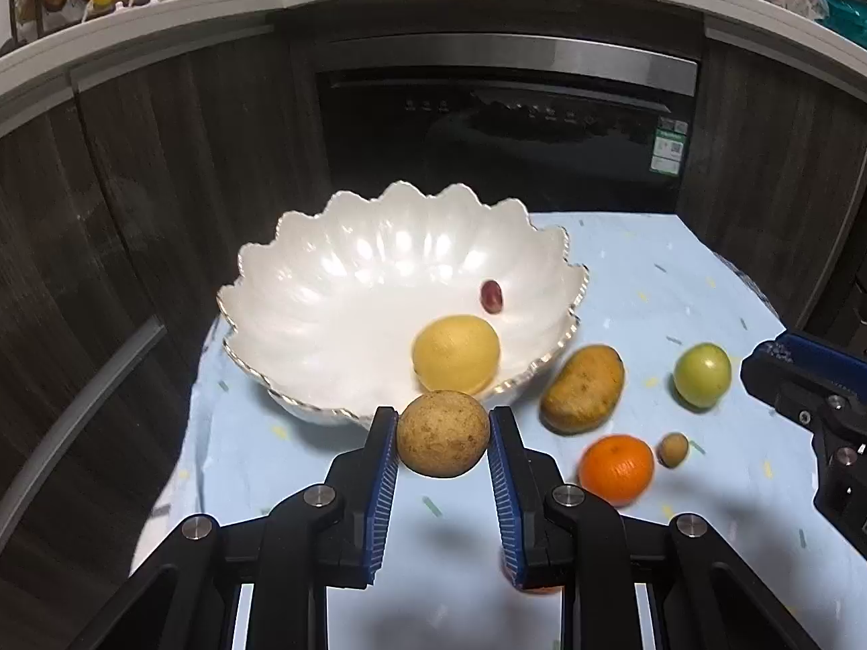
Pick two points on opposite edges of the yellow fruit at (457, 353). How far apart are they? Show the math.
Physical size ≈ 5.7 cm
Endpoints: (412, 349), (499, 357)
Apparent size = √((499 - 412)² + (357 - 349)²) = 87 px
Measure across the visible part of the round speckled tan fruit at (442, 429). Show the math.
Physical size ≈ 2.4 cm
Endpoints: (442, 390), (442, 477)
Apparent size = 477 - 390 = 87 px
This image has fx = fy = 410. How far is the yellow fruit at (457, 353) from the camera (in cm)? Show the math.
Distance = focal length × physical size / apparent size = 410 × 5.7 / 87 = 26.9 cm
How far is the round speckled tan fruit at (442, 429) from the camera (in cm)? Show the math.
Distance = focal length × physical size / apparent size = 410 × 2.4 / 87 = 11.3 cm
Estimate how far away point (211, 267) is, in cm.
54.4
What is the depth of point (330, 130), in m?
0.65
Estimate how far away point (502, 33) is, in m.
0.46
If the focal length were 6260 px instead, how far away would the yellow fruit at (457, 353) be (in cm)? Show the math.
Distance = focal length × physical size / apparent size = 6260 × 5.7 / 87 = 410.1 cm
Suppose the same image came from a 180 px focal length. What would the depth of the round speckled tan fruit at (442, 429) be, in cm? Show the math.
Distance = focal length × physical size / apparent size = 180 × 2.4 / 87 = 5.0 cm
